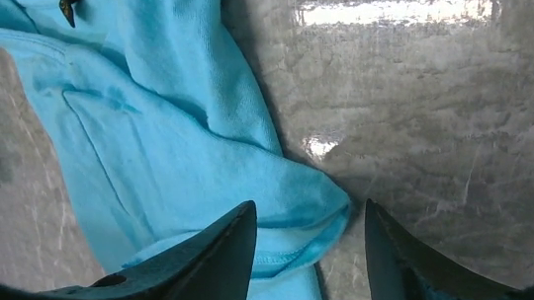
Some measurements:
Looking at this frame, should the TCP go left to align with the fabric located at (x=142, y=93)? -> yes
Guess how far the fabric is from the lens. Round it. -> 18 cm
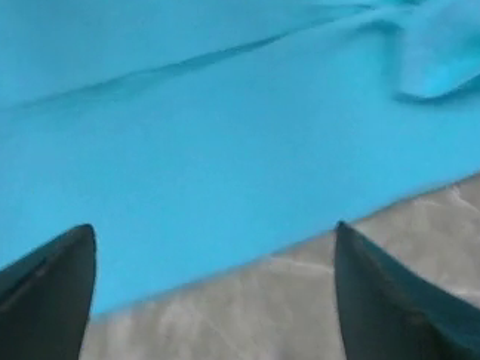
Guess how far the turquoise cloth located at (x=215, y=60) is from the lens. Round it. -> 31 cm
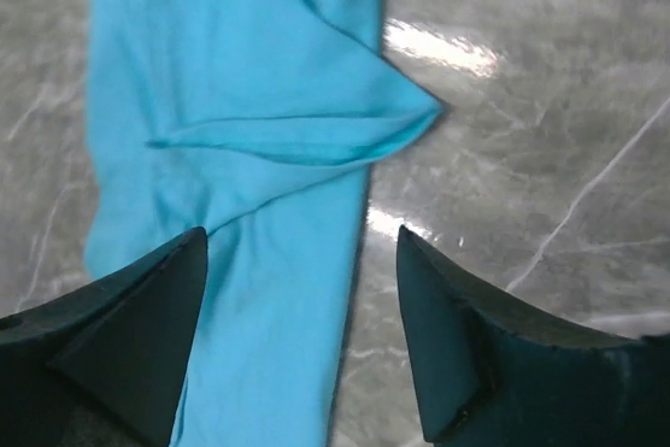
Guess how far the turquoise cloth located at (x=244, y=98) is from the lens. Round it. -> 25 cm
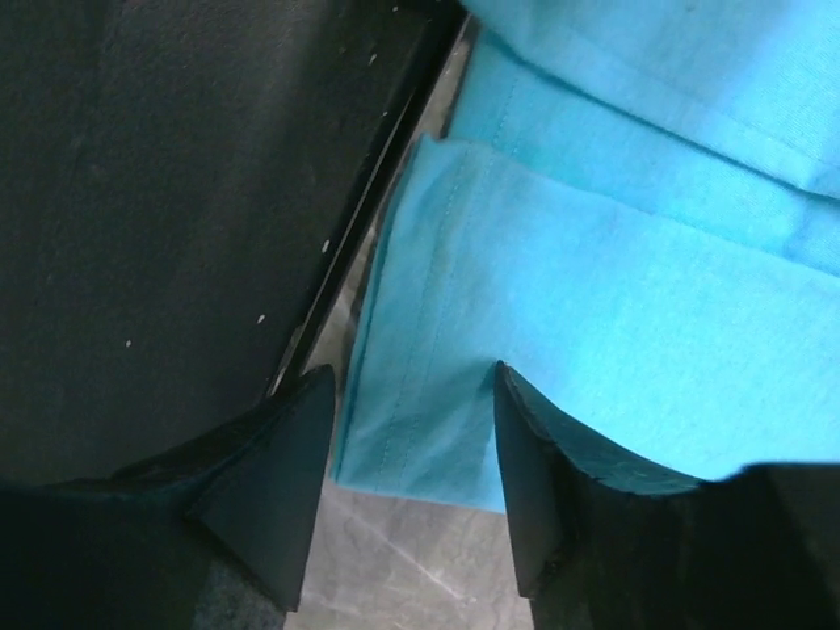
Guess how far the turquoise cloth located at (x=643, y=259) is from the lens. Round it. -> 15 cm
